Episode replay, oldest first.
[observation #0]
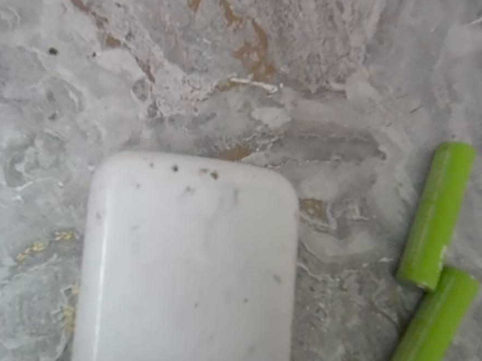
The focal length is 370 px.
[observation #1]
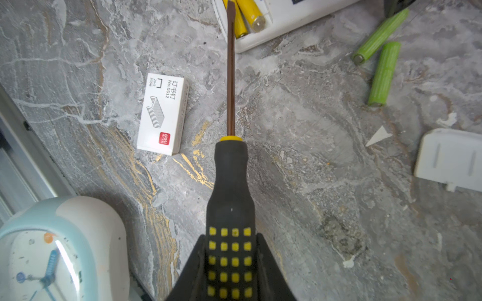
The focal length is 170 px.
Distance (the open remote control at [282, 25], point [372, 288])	199 millimetres
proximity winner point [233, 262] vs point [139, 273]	point [233, 262]
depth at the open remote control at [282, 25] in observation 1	128 millimetres
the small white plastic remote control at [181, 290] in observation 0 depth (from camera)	84 millimetres
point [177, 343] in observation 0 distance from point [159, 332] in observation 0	5 millimetres
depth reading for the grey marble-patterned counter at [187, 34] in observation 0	115 millimetres
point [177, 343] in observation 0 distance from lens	81 millimetres
